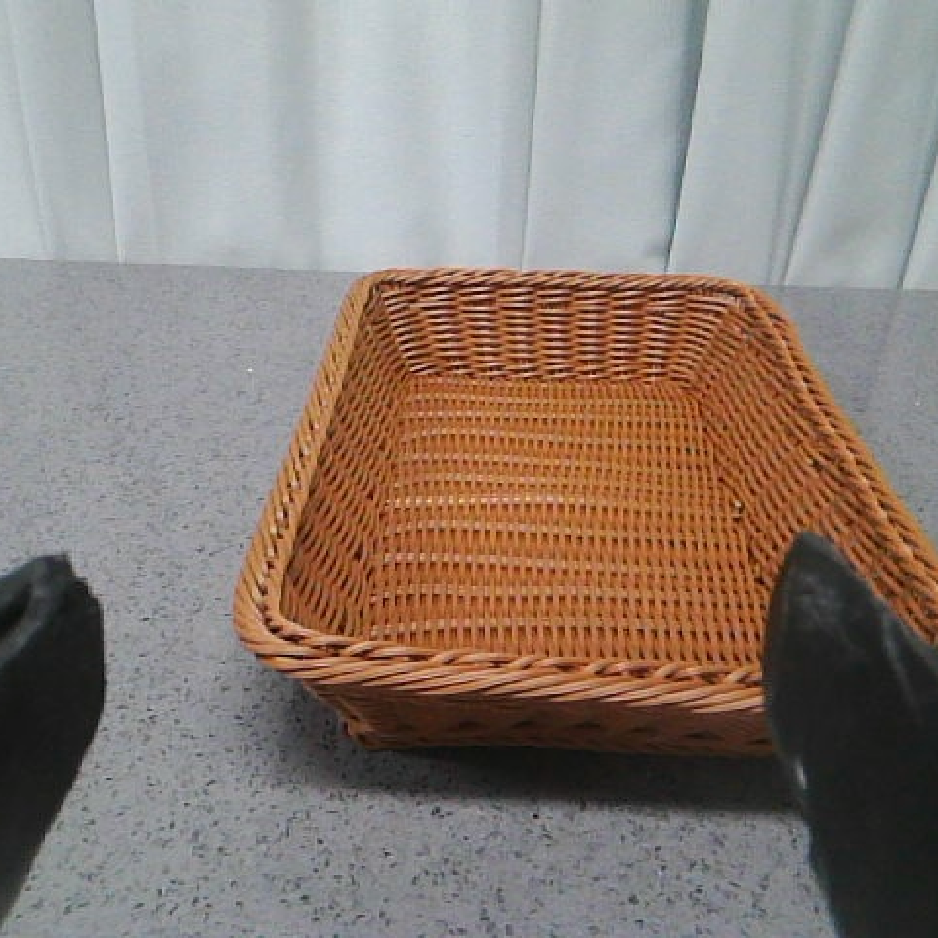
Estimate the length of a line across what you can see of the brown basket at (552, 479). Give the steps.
Actual span ≈ 24.3 cm
Edges: (266, 506), (909, 516)
Span in pixels = √((909 - 266)² + (516 - 506)²) = 643 px
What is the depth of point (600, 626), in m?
0.389
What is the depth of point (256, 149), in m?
0.710
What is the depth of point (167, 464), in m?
0.505
